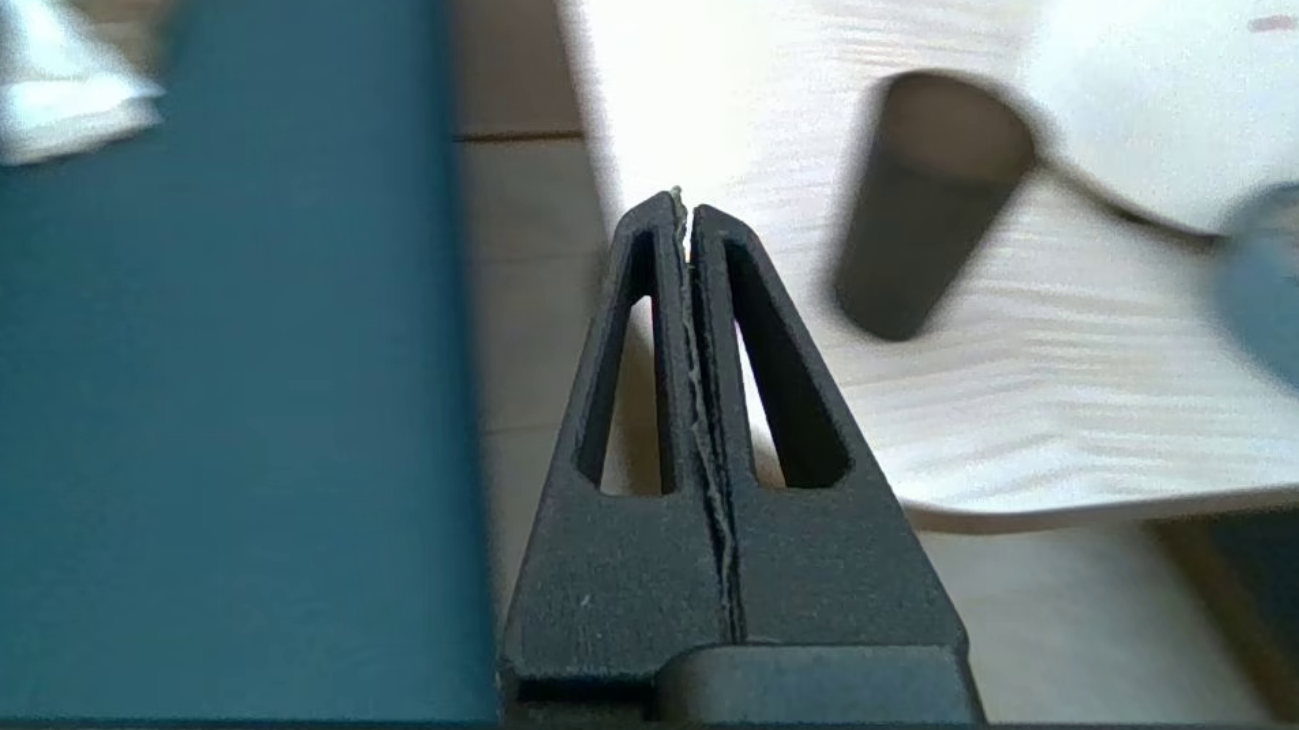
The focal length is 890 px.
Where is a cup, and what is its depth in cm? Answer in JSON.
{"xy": [922, 200], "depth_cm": 37.3}
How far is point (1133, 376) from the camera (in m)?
0.446
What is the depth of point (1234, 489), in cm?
39.8
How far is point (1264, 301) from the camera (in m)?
0.443
